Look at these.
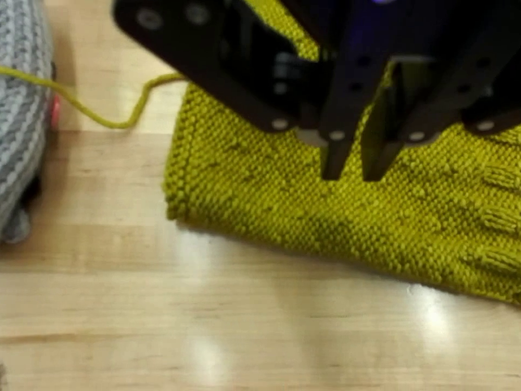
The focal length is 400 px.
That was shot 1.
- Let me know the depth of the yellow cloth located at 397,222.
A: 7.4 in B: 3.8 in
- A: 7.4 in
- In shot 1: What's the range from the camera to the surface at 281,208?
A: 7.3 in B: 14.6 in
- A: 7.3 in
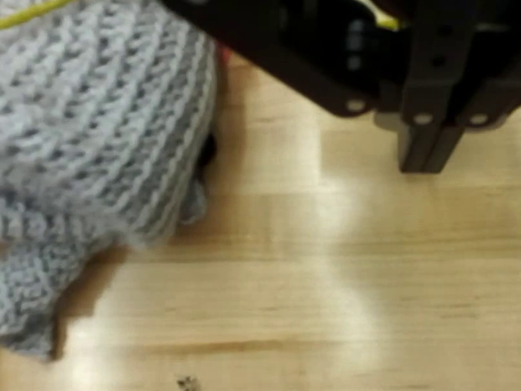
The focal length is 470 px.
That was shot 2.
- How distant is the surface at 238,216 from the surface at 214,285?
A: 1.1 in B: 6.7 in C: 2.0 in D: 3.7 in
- A: 1.1 in
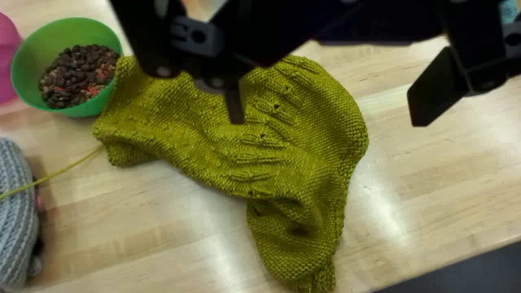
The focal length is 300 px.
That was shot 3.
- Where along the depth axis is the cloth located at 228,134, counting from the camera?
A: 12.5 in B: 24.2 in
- A: 12.5 in
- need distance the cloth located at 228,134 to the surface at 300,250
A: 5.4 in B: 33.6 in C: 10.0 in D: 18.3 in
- A: 5.4 in
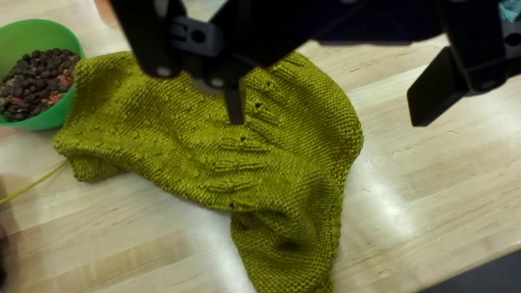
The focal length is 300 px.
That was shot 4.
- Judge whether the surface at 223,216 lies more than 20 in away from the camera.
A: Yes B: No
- B: No
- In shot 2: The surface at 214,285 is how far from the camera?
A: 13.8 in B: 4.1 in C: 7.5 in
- C: 7.5 in
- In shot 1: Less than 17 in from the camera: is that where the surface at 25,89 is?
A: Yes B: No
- A: Yes
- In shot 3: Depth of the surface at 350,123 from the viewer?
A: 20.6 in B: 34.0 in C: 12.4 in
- C: 12.4 in
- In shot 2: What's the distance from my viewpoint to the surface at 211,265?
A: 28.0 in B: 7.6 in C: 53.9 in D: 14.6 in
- B: 7.6 in
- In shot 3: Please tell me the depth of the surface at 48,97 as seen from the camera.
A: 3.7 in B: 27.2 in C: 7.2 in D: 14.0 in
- D: 14.0 in
